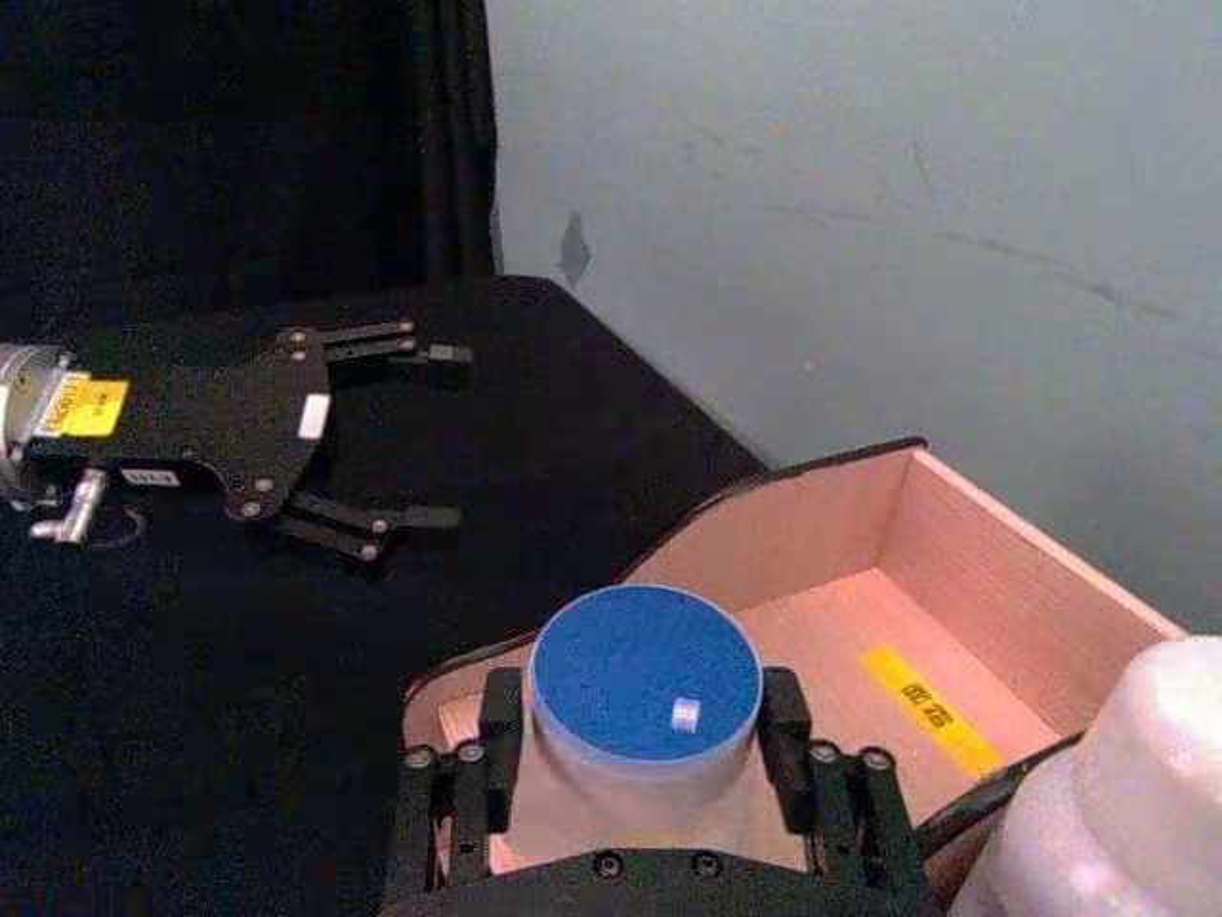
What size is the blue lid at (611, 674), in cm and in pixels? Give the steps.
Real size ~ 4.5 cm
Edge pixels: (531, 674), (760, 674)
Apparent size = 760 - 531 = 229 px
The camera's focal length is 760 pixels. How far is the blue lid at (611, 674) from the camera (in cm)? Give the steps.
Distance from the camera = focal length * real size / apparent size = 760 * 4.5 / 229 = 14.9 cm
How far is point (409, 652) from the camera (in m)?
0.356
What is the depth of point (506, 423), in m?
0.538
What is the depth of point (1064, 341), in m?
0.299
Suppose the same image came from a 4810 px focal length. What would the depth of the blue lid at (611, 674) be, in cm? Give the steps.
Distance from the camera = focal length * real size / apparent size = 4810 * 4.5 / 229 = 94.5 cm
